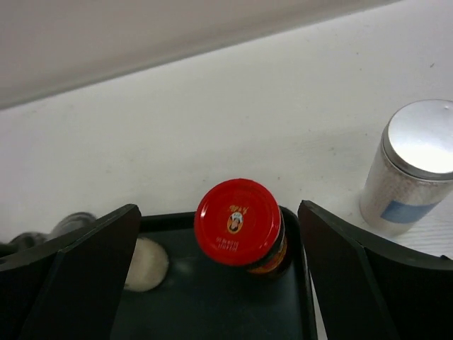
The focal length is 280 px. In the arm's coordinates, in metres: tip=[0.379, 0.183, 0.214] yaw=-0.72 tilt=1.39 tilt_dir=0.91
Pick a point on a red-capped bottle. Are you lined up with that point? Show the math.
Red-capped bottle: at (237, 223)
Spot straight below the gripper: (246, 238)
Gap right in the image ~ -0.006 m
Gap up in the image ~ 0.011 m
Image right, in the arm's axes = (cos(yaw), sin(yaw)) = (cos(-0.72), sin(-0.72)) = (0.752, -0.659)
Image up, in the arm's axes = (-sin(yaw), cos(yaw)) = (0.659, 0.752)
Move = gap right * image right + gap up * image up = -0.006 * (0.752, -0.659) + 0.011 * (0.659, 0.752) = (0.003, 0.012) m
New position = tip + move = (0.379, 0.183) + (0.003, 0.012) = (0.382, 0.195) m
Length of the move = sqrt(0.003**2 + 0.012**2) = 0.012 m
Lined up (within 0.02 m)? 0.012 < 0.02, so yes
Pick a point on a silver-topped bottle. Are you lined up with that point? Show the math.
Silver-topped bottle: at (414, 166)
Spot straight below the gripper: (246, 238)
Gap right in the image ~ 0.114 m
Gap up in the image ~ 0.031 m
Image right, in the arm's axes = (cos(yaw), sin(yaw)) = (cos(-0.72), sin(-0.72)) = (0.752, -0.659)
Image up, in the arm's axes = (-sin(yaw), cos(yaw)) = (0.659, 0.752)
Move = gap right * image right + gap up * image up = 0.114 * (0.752, -0.659) + 0.031 * (0.659, 0.752) = (0.106, -0.052) m
New position = tip + move = (0.379, 0.183) + (0.106, -0.052) = (0.485, 0.131) m
Length of the move = sqrt(0.106**2 + (-0.052)**2) = 0.118 m
Lined up (within 0.02 m)? 0.118 >= 0.02, so no
